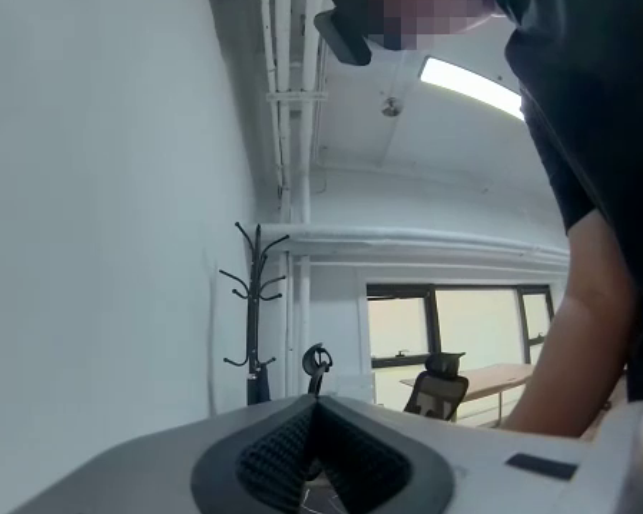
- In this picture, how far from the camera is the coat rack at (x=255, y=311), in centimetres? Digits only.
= 101.1
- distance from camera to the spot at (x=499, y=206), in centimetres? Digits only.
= 280.4
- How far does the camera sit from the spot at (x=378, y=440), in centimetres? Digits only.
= 5.6
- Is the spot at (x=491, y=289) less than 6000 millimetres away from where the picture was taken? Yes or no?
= Yes
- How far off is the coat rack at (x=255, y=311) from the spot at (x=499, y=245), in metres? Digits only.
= 2.742
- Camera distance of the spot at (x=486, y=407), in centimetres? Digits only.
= 198.4
